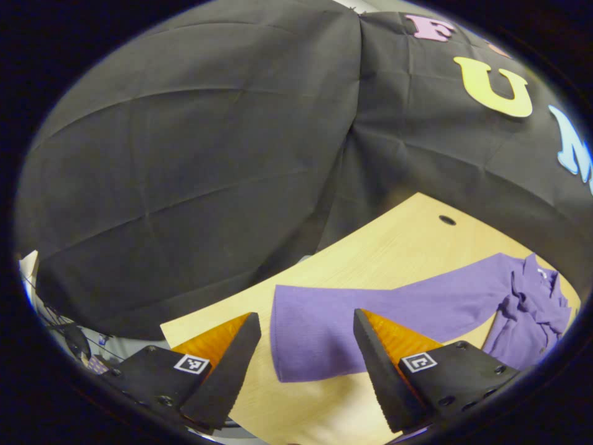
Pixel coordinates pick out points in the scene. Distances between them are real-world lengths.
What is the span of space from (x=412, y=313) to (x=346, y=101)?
103.6 cm

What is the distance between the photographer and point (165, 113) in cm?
40.9

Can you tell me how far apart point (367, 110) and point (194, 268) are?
1139 mm

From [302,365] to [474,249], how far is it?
47.0 centimetres

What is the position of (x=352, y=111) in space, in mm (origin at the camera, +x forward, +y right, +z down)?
(860, 285, -668)

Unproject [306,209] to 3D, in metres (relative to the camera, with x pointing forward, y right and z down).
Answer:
(1.004, 0.048, -0.074)

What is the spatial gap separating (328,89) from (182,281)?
1156 mm

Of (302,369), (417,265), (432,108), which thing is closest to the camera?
(302,369)

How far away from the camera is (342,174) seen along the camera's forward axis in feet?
3.42

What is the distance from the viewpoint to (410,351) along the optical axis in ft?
0.23

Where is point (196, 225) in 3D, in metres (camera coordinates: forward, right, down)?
(0.658, -0.366, 0.012)

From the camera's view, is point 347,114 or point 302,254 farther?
point 302,254

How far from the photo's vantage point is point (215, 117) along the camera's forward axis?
526 millimetres

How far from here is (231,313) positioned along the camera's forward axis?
0.21 metres

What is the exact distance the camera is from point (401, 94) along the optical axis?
610 mm

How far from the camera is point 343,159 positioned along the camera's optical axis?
1.01 meters

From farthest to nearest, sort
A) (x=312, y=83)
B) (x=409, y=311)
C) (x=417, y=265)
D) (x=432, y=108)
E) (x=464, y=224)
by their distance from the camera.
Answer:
(x=312, y=83)
(x=432, y=108)
(x=464, y=224)
(x=417, y=265)
(x=409, y=311)

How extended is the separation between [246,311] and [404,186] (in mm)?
849

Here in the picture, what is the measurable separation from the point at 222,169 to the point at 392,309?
66.5 cm

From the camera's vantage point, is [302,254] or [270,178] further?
[302,254]

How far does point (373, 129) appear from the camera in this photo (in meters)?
0.81

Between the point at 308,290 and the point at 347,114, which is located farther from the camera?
the point at 347,114

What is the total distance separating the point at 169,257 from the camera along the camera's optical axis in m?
0.62
